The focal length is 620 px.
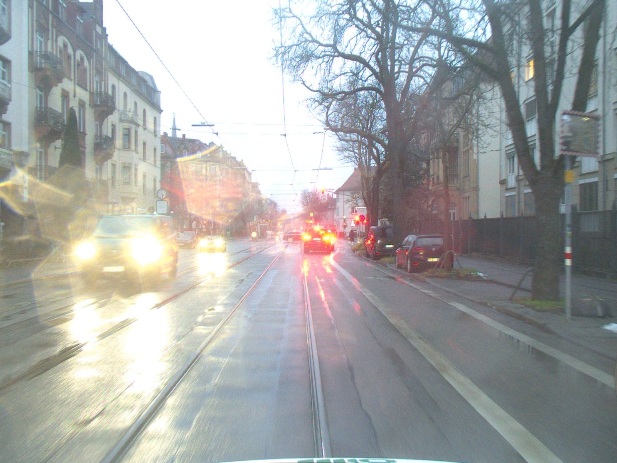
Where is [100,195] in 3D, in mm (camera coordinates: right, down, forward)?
(-16915, -2763, 50731)

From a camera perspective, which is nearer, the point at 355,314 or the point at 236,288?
the point at 355,314

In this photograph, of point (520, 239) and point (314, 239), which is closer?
point (520, 239)

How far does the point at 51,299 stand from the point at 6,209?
749 inches

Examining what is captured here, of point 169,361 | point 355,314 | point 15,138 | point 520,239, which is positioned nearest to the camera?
point 169,361

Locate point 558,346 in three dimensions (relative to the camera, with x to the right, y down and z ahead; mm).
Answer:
(3447, 1515, 8560)

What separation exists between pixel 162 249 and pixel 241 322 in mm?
8006

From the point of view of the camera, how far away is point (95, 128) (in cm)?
5169

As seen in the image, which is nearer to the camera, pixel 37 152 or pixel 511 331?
pixel 511 331

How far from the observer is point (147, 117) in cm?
6906

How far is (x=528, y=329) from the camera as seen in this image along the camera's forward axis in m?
10.1

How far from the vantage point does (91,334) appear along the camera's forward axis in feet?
30.1

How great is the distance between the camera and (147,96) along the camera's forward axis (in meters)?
69.9

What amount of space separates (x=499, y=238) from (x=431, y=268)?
8.13m

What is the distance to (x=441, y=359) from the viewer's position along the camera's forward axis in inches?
300

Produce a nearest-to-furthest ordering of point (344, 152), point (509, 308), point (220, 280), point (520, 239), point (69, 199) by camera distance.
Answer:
1. point (509, 308)
2. point (220, 280)
3. point (520, 239)
4. point (69, 199)
5. point (344, 152)

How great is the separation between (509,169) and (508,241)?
1908 cm

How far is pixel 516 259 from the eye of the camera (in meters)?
26.1

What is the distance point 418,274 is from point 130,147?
1718 inches

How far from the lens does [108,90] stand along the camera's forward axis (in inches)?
2165

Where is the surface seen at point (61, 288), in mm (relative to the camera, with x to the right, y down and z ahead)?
(-6694, 1464, 16922)

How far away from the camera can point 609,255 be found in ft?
61.3

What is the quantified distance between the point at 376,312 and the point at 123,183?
167ft
